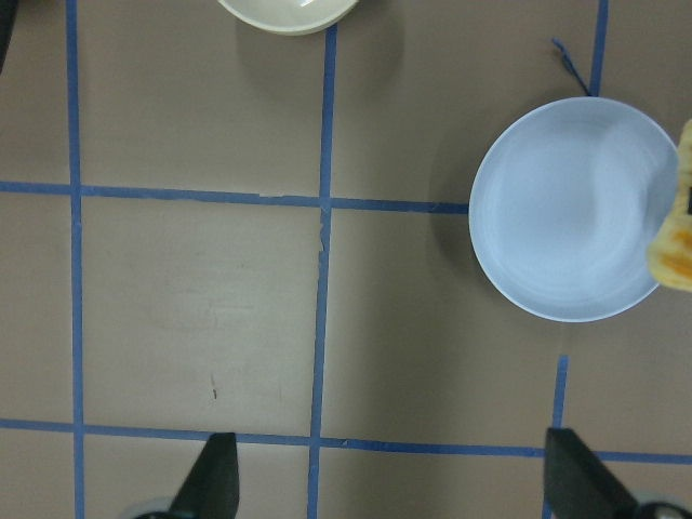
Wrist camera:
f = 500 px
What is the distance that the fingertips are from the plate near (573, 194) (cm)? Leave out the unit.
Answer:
39.4
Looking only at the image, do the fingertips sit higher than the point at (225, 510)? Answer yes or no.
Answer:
yes
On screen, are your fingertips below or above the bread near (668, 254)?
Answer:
below
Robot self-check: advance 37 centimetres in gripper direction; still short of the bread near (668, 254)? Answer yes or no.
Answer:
no
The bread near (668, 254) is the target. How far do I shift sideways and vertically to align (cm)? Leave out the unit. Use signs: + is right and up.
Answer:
[21.2, 4.0]
